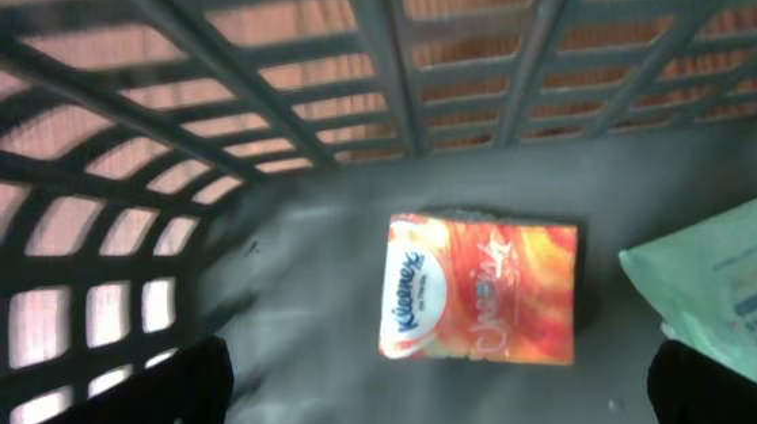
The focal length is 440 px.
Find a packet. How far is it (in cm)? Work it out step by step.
Pixel: (478, 282)
Edge pixels: (384, 285), (573, 292)
Size in pixels = sqrt((573 - 384)^2 + (292 - 285)^2) = 189 px
Real size ≈ 7.0 cm
Distance = focal length * real size / size in pixels = 440 * 7.0 / 189 = 16.3 cm
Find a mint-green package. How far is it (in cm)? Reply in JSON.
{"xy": [752, 281], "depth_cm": 17.2}
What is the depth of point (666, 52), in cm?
11.7
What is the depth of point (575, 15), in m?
0.09
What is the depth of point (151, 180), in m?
0.14
